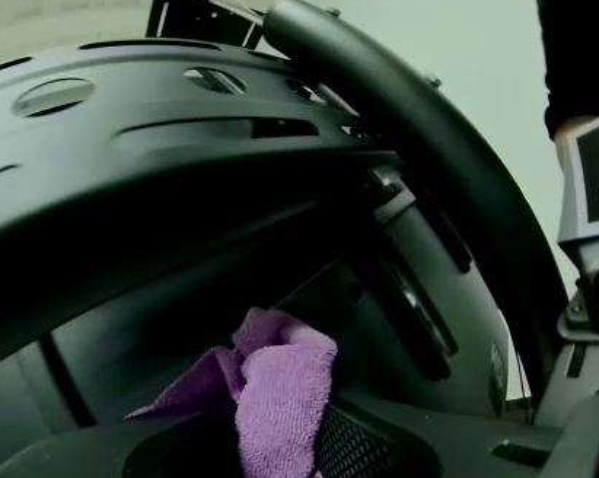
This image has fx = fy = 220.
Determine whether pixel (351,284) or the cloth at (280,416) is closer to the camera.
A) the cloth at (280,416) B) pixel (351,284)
A
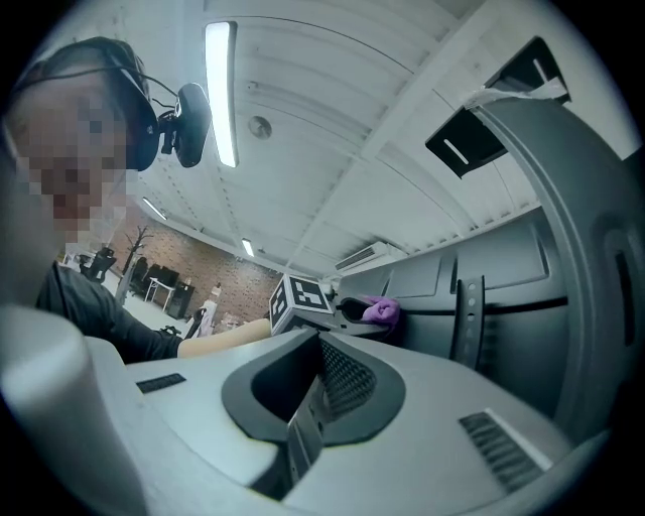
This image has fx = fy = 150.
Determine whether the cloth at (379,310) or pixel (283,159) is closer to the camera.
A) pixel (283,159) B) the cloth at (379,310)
B
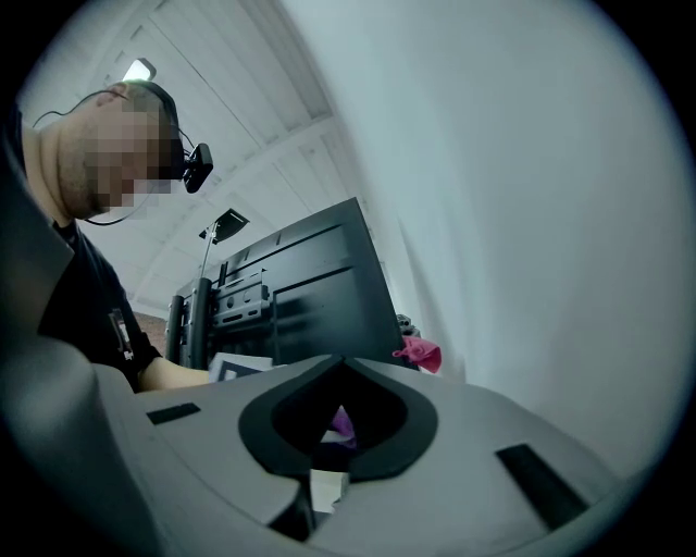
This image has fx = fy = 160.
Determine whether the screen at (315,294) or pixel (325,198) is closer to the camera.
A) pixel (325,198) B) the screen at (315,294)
B
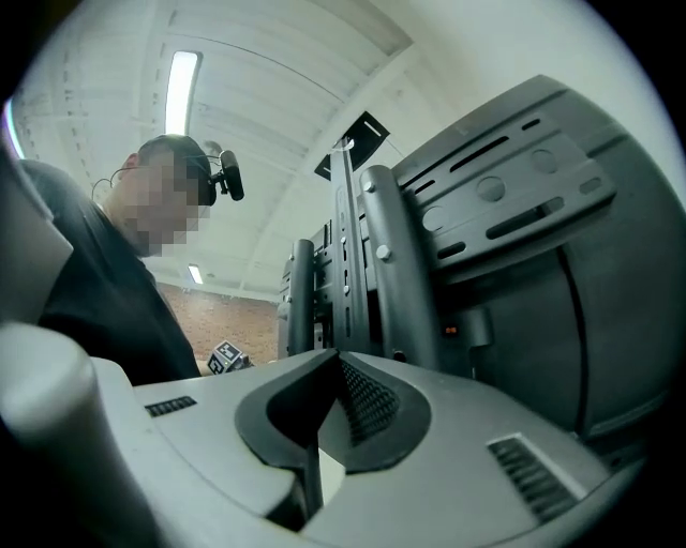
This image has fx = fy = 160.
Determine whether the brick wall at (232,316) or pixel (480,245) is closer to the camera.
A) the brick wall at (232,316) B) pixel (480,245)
B
